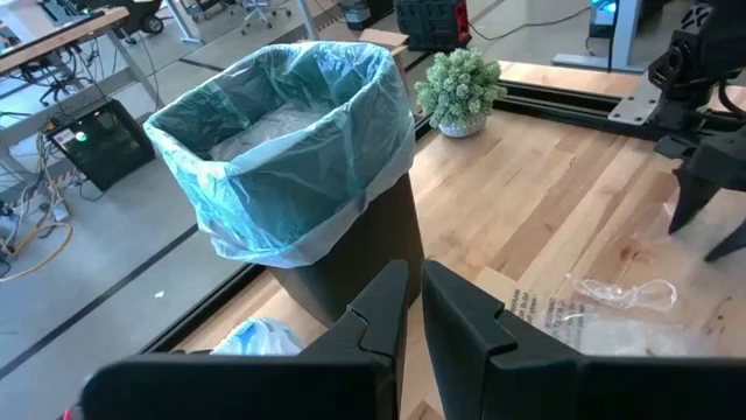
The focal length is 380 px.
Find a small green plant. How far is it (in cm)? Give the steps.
Location: (459, 91)
Opposite edges: (418, 94), (498, 78)
Apparent span = √((498 - 418)² + (94 - 78)²) = 82 px
Actual span ≈ 13.4 cm
Depth = focal length × actual span / apparent span = 380 × 13.4 / 82 = 62.1 cm
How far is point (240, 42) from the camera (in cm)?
416.2
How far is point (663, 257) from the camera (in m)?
0.431
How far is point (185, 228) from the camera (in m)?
2.109
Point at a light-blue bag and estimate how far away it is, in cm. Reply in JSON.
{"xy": [281, 198], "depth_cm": 27.3}
